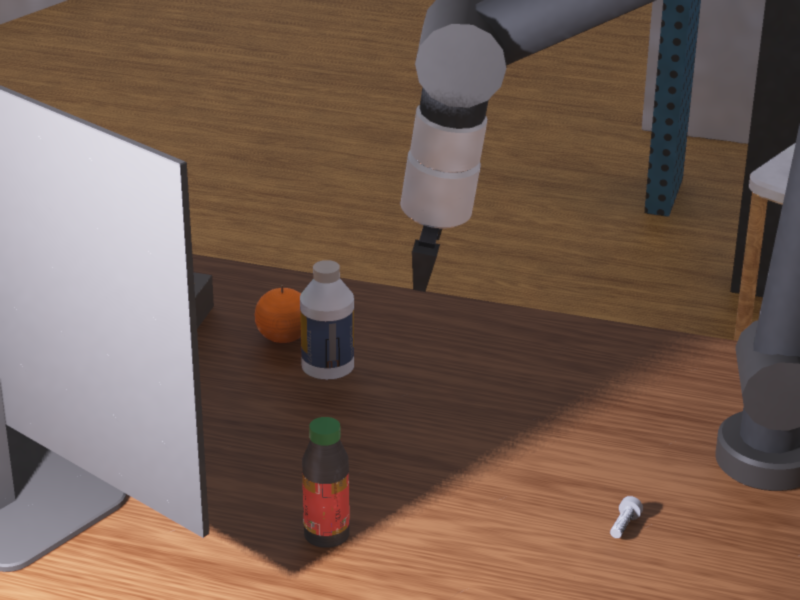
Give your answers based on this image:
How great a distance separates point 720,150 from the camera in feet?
13.80

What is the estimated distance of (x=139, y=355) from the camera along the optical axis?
5.033ft

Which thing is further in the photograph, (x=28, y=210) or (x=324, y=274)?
(x=324, y=274)

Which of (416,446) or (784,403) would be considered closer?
(784,403)

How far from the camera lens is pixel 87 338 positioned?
5.177ft

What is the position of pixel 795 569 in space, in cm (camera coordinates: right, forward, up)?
(39.0, 171.3, -26.6)

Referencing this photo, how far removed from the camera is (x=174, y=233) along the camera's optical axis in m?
1.43

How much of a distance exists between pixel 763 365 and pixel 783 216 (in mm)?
156

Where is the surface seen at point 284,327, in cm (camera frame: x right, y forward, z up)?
(-13.5, 203.1, -3.2)

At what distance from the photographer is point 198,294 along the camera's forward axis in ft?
6.82

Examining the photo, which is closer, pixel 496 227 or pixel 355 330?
pixel 355 330

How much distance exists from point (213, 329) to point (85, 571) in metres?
0.46

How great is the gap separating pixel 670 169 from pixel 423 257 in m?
2.25

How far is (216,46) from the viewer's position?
4743 mm

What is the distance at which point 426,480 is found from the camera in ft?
6.02

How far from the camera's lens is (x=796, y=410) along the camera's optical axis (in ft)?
5.83

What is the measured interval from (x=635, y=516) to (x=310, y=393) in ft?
1.35

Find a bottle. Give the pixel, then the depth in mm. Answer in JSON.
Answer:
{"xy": [325, 485], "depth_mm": 1697}
